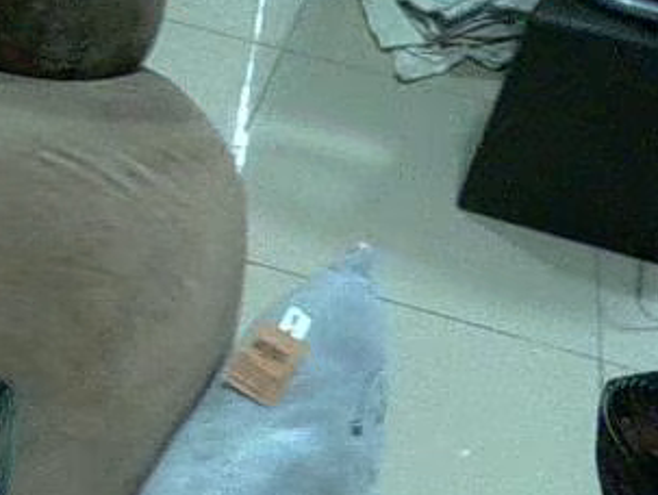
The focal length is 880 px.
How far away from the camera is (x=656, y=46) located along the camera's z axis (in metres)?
1.070

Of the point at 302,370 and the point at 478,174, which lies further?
the point at 478,174

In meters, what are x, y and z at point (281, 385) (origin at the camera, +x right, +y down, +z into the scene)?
(-0.030, 0.084, 0.532)

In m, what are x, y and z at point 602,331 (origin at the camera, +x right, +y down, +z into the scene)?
(0.342, 0.108, 1.148)

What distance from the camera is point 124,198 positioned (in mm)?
616

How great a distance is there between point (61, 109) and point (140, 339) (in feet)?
0.774

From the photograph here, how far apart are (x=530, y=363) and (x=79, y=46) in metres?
0.648

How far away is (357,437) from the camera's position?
0.561m

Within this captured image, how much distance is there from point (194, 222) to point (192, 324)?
0.089 metres

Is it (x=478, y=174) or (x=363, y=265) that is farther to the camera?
(x=478, y=174)

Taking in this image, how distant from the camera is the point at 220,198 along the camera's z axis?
0.682m

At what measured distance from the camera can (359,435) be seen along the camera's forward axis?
56.4 cm

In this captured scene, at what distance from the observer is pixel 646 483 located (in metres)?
0.094

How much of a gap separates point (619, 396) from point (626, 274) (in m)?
1.197

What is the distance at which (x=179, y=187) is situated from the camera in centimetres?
65.4

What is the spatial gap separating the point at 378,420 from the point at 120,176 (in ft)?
0.826

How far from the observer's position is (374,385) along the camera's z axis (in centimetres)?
58.4

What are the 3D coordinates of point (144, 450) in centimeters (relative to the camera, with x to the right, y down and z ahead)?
(-11.3, 12.5, 52.6)

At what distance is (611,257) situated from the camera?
1.259 meters

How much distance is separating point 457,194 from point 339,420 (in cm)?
79.2
